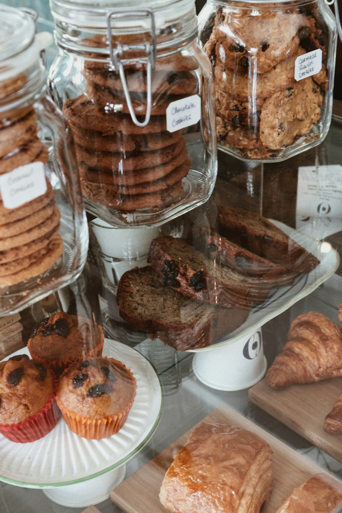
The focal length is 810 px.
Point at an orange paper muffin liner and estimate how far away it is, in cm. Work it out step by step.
Location: (100, 423)
Edge pixels: (73, 431), (136, 393)
Size in pixels = √((136 - 73)² + (431 - 393)²) = 74 px
Physical size ≈ 6.0 cm
Depth = focal length · physical size / size in pixels = 810 · 6.0 / 74 = 65.7 cm
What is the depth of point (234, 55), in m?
0.80
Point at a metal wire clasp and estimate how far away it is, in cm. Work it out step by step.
Location: (130, 48)
Edge pixels: (129, 8), (141, 126)
Size in pixels = √((141 - 129)² + (126 - 8)²) = 119 px
Physical size ≈ 8.9 cm
Depth = focal length · physical size / size in pixels = 810 · 8.9 / 119 = 60.6 cm
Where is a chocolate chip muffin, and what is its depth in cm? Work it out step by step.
Location: (96, 397)
Edge pixels: (79, 435), (113, 359)
Size in pixels = √((113 - 79)² + (435 - 359)²) = 83 px
Physical size ≈ 6.9 cm
Depth = focal length · physical size / size in pixels = 810 · 6.9 / 83 = 67.3 cm
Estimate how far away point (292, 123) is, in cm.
82.8
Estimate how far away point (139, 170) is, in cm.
66.8
